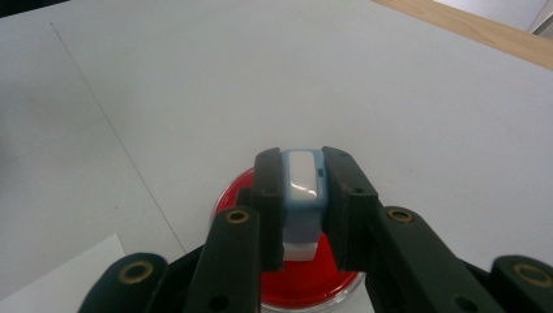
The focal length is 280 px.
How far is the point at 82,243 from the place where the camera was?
150 mm

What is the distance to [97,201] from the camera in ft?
0.545

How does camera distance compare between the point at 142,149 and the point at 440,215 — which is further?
the point at 142,149

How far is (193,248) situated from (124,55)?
21.1cm

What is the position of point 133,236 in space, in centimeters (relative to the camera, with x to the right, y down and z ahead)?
(-7.6, 4.3, 15.2)

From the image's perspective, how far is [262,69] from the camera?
0.795 ft

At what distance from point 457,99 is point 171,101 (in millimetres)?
217

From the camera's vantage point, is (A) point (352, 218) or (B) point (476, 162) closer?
(A) point (352, 218)

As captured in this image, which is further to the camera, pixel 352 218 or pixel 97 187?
pixel 97 187

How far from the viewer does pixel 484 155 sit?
17.7 centimetres

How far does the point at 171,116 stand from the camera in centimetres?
21.0

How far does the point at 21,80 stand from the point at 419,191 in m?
0.326

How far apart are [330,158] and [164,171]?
124mm

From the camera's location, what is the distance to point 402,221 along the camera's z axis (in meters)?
0.068

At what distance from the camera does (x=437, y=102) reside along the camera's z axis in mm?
209

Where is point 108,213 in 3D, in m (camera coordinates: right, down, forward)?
(-0.095, 0.033, 0.161)

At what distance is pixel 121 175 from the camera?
6.99 inches
